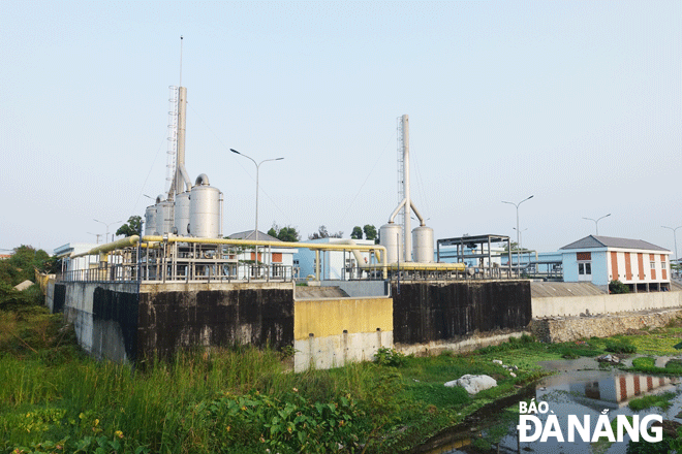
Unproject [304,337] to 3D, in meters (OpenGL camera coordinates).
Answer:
(-1.58, -4.79, -19.64)

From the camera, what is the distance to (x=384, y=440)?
42.4 feet

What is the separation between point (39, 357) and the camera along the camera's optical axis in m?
18.0

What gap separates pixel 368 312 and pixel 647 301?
115 ft

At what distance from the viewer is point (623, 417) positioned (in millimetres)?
15320

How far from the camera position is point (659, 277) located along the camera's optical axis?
51.3 meters

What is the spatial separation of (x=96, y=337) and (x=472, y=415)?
617 inches

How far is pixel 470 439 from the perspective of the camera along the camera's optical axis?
45.3ft

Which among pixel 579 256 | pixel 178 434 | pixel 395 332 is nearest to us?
pixel 178 434

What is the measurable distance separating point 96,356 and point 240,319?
6.91 metres

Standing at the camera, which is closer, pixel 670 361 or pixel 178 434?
pixel 178 434

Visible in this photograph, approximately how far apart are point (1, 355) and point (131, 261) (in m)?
6.73

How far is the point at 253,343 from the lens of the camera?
18000 mm

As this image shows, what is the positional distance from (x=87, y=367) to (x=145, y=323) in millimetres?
2460

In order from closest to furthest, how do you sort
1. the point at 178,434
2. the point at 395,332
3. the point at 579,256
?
the point at 178,434, the point at 395,332, the point at 579,256

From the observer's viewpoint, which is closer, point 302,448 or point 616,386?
point 302,448

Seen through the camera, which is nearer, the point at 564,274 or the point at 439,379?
the point at 439,379

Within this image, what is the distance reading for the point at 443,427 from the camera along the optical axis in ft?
48.0

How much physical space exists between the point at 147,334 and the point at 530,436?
12.9 meters

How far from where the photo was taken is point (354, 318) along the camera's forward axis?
848 inches

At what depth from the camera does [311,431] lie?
10.4 meters

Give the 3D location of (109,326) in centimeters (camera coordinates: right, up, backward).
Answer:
(-926, -398, -1817)

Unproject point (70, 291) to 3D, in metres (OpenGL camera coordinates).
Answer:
(-15.69, -3.75, -26.44)
